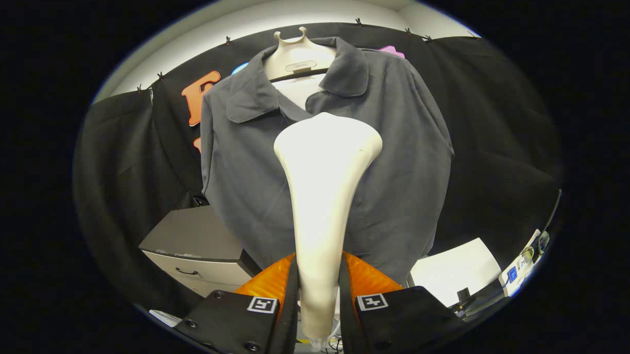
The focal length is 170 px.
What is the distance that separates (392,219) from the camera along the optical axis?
11.27 inches

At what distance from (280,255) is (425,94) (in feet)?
1.467

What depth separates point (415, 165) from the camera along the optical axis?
0.253 m

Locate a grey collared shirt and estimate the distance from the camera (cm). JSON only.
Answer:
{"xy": [396, 163], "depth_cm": 25.8}

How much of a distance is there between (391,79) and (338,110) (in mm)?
121

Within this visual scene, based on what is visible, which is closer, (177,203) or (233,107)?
(233,107)

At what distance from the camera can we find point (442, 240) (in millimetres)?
945

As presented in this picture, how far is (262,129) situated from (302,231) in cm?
19.3

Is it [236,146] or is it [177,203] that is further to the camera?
[177,203]

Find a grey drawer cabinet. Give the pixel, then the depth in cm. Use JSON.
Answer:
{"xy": [197, 248], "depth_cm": 34.5}

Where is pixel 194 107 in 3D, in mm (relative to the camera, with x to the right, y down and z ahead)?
(-755, -514, 777)

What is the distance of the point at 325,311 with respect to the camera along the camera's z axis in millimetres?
95

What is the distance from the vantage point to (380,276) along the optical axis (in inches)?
3.37

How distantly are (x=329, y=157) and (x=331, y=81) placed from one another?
0.168 metres

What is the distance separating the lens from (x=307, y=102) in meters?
0.226

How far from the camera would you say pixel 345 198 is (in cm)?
12.0

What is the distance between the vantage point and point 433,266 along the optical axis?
1.759 ft

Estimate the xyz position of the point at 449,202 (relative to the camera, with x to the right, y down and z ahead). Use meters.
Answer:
(0.920, 0.187, 0.873)

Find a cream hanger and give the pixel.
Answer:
(297, 57)

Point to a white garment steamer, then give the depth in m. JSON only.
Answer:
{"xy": [325, 189], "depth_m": 0.118}

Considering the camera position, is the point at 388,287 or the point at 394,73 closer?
the point at 388,287
